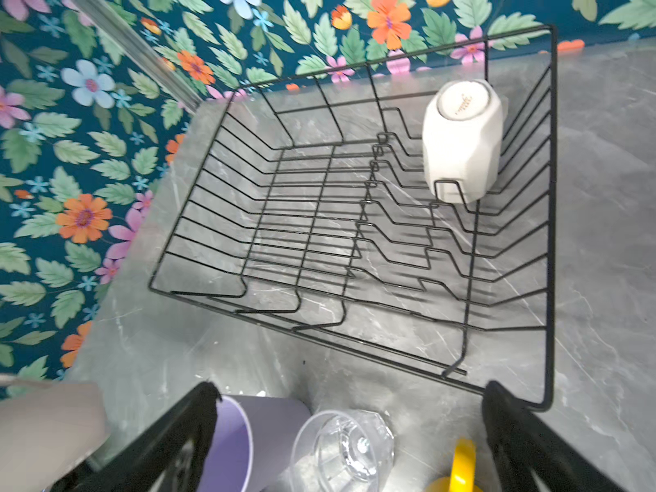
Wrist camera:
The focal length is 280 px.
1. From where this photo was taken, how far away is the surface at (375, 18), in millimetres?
433 mm
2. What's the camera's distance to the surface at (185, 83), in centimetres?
75.5 cm
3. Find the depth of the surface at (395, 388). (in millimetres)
318 mm
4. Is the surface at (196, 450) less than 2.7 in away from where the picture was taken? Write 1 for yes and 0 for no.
0
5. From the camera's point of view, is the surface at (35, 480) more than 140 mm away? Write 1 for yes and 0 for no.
1
